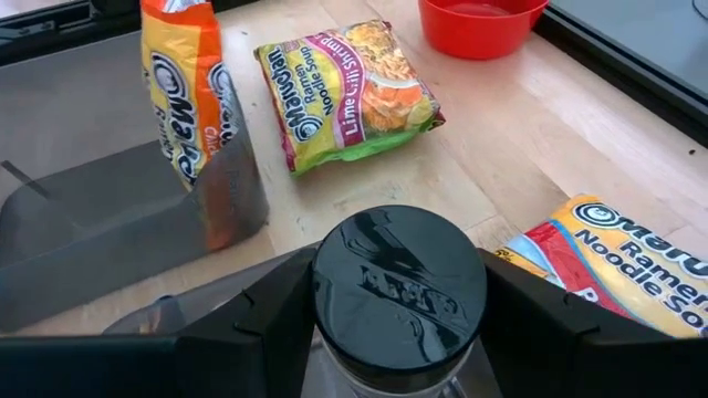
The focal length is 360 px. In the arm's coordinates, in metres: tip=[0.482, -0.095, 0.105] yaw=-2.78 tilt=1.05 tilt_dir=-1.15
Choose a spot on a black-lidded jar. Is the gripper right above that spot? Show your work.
Black-lidded jar: pixel (399, 297)
Spot straight below the gripper: (390, 262)
Gap right in the picture ≈ 0.002 m
Gap up in the picture ≈ -0.020 m
Picture right, in the arm's axes = (cos(yaw), sin(yaw)) = (cos(-2.78), sin(-2.78)) = (-0.935, -0.354)
Picture up, in the arm's axes = (-sin(yaw), cos(yaw)) = (0.354, -0.935)
Move = gap right × picture right + gap up × picture up = 0.002 × (-0.935, -0.354) + (-0.020) × (0.354, -0.935) = (-0.009, 0.018) m
New position = tip + move = (0.482, -0.095) + (-0.009, 0.018) = (0.473, -0.077) m
Distance to move = √((-0.009)² + 0.018²) = 0.02012 m
Lined up (within 0.02 m)? 0.02012 ≥ 0.02, so no
